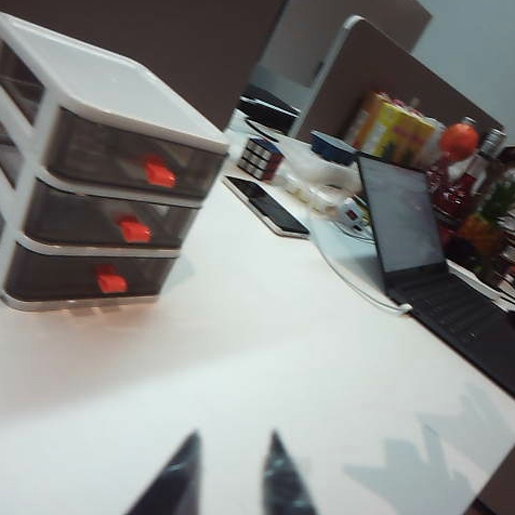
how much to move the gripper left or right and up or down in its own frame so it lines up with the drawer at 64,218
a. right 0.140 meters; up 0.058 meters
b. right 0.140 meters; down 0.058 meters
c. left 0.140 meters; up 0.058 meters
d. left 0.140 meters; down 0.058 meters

d

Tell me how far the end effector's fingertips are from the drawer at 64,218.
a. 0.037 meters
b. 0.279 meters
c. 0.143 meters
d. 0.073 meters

b

